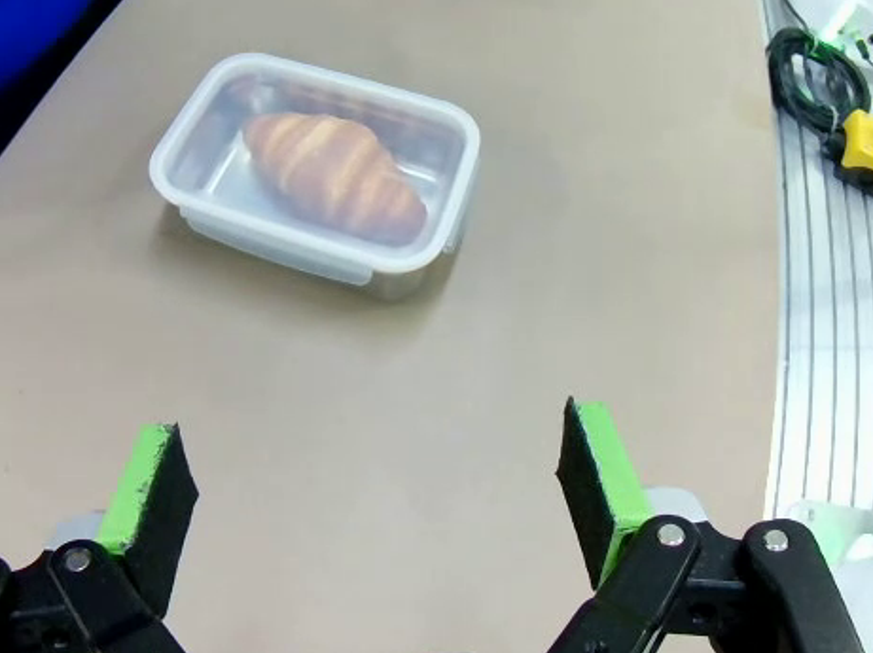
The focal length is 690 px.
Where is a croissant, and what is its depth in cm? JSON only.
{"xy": [332, 173], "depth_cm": 43.6}
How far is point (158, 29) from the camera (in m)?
0.571
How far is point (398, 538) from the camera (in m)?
0.355
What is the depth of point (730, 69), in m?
0.566
